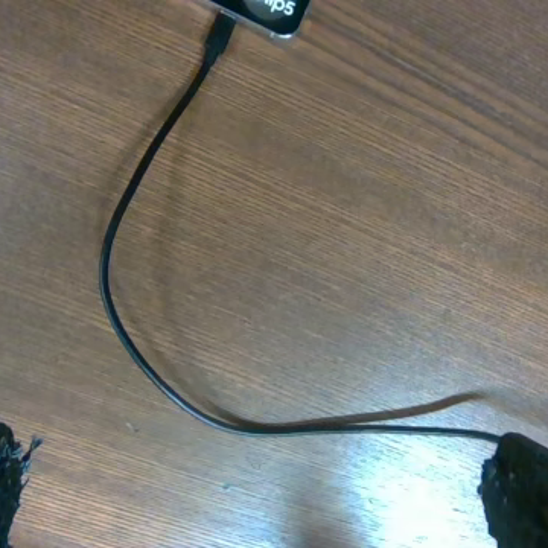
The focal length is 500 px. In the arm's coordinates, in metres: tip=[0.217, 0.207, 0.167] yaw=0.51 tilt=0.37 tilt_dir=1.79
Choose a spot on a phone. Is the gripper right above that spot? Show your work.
Phone: pixel (282, 23)
Going straight down, the gripper lands at: (224, 311)
Gap right in the picture: about 0.029 m
Gap up in the picture: about 0.151 m
Picture right, in the arm's axes = (cos(yaw), sin(yaw)) = (cos(0.51), sin(0.51)) = (0.873, 0.488)
Picture up, in the arm's axes = (-sin(yaw), cos(yaw)) = (-0.488, 0.873)
Move = gap right * picture right + gap up * picture up = 0.029 * (0.873, 0.488) + 0.151 * (-0.488, 0.873) = (-0.048, 0.146) m
Goal = tip + move = (0.217, 0.207) + (-0.048, 0.146) = (0.169, 0.353) m
Length of the move = sqrt((-0.048)^2 + 0.146^2) = 0.154 m
Lined up (within 0.02 m)? 0.154 >= 0.02, so no
